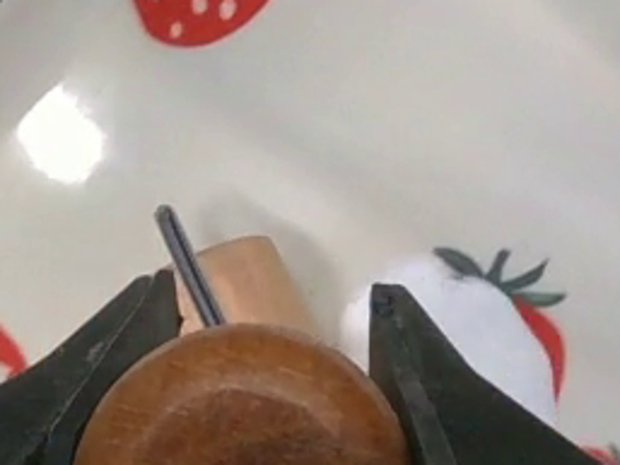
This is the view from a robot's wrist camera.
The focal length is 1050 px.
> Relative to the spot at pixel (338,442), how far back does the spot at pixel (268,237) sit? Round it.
18 centimetres.
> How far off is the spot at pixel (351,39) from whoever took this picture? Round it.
28 centimetres.
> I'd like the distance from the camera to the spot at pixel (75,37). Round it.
27 centimetres.
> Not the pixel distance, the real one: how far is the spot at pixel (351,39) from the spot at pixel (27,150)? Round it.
9 centimetres.
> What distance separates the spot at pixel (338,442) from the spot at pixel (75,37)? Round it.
20 centimetres.
